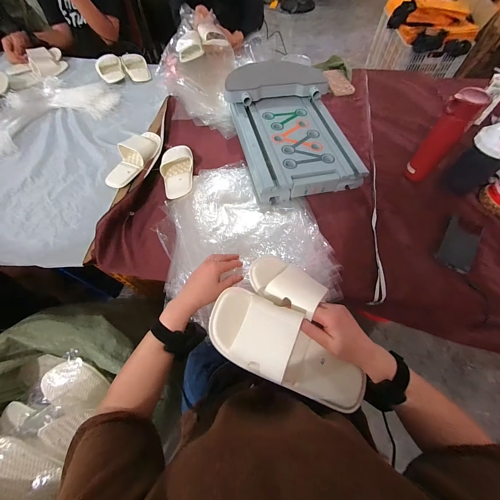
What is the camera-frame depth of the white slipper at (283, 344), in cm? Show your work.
Edge pixels: (210, 314), (366, 382)
True span parallel to the image plane ≈ 27.0 cm
Span in the image = √((366 - 210)² + (382 - 314)²) = 170 px
Focal length ≈ 230 px
Depth = focal length · true span / span in the image = 230 · 27.0 / 170 = 36.5 cm
